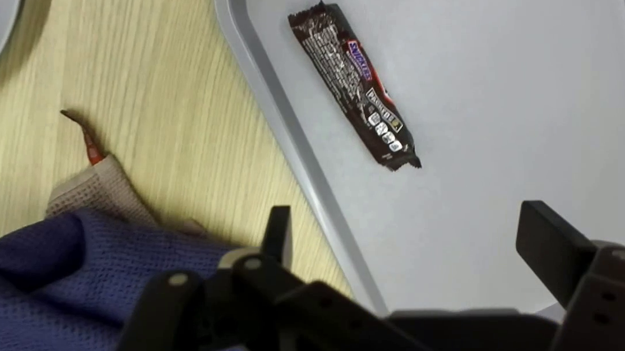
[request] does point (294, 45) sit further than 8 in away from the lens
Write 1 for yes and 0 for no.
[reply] 1
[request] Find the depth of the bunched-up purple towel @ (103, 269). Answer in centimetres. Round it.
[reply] 28
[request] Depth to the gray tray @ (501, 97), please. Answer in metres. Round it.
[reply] 0.33
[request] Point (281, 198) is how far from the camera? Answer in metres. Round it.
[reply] 0.34
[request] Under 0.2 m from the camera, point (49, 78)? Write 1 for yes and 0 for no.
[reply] 0
